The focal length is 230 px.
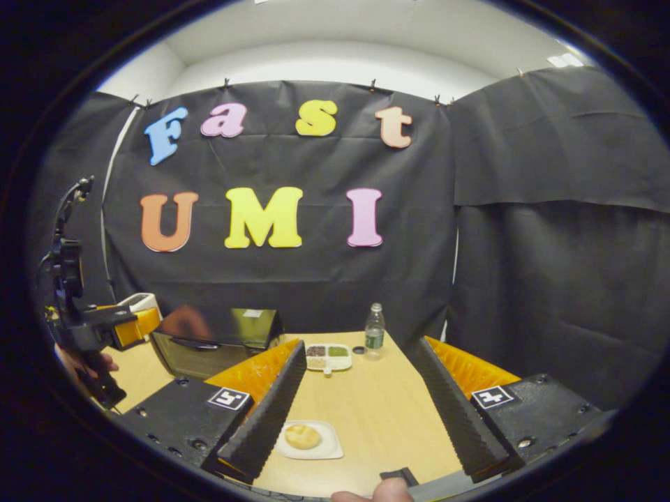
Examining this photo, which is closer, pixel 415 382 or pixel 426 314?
pixel 415 382

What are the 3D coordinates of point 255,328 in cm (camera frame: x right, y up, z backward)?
(-21.4, -22.5, -52.4)

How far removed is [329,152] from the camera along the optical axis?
985mm

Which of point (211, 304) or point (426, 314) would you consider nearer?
point (211, 304)

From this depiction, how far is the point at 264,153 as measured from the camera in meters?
0.929

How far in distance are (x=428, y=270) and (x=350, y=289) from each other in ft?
1.302

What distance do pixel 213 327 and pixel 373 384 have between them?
47.1 centimetres

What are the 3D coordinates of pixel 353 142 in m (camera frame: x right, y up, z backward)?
(0.078, 0.614, -0.985)

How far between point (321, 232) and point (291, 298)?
1.203 feet

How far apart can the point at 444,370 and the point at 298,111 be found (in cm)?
123.8

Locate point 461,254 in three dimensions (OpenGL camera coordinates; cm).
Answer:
(61.2, -1.5, -95.4)

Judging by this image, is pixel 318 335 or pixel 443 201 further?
pixel 443 201

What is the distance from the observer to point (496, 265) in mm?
716

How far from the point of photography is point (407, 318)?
3.365 feet

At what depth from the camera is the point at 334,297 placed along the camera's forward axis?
1.008 m

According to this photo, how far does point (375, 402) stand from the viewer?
43.7 centimetres

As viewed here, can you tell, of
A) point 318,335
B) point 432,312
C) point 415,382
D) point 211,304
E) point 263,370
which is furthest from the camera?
point 432,312

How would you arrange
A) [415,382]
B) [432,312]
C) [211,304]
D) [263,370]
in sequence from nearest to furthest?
[263,370] < [415,382] < [211,304] < [432,312]

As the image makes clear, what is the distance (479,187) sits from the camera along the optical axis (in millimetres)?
815

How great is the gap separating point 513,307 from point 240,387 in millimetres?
886

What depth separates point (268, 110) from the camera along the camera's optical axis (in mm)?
885

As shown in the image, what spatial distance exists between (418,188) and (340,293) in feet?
2.277

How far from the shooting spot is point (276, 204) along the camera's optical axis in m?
0.980
